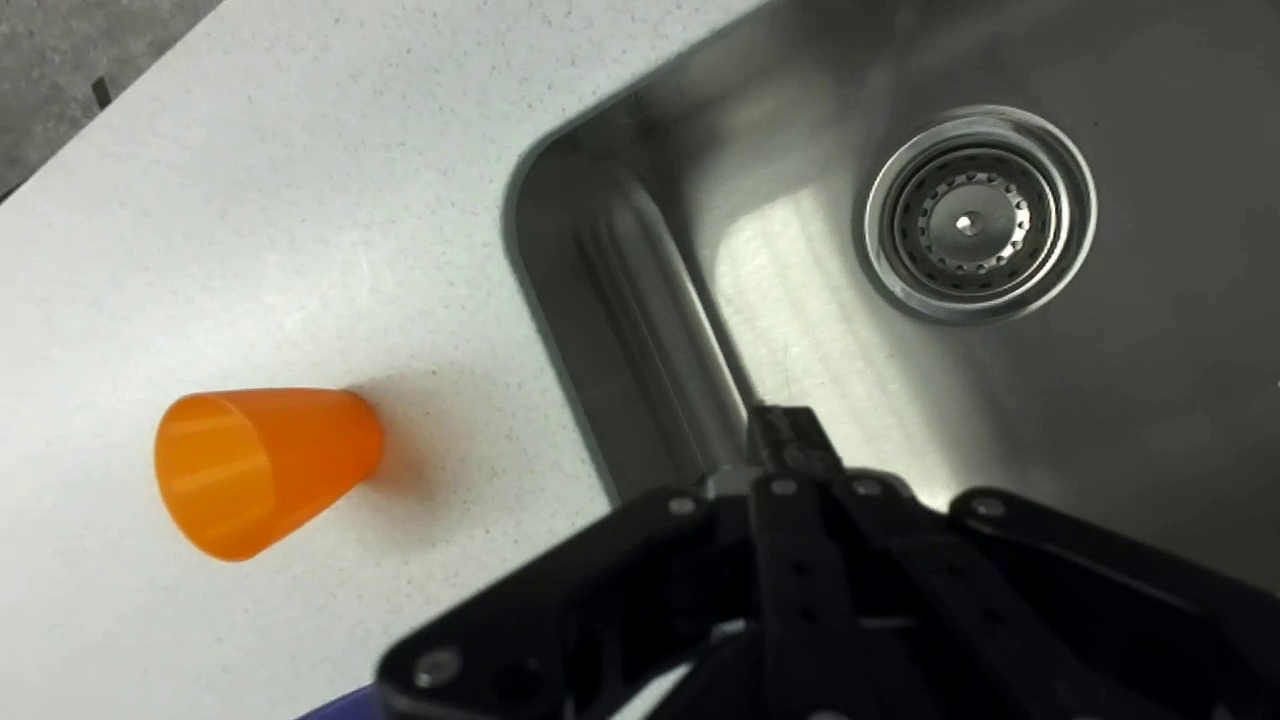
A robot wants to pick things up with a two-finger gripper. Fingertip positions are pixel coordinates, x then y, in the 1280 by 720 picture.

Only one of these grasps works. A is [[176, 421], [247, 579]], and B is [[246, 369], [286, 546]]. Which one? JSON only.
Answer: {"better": "B", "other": "slips"}

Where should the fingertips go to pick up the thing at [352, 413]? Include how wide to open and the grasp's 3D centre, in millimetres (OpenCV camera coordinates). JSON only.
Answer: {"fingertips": [[250, 370], [310, 543]], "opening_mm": 90, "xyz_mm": [-179, 47, 362]}

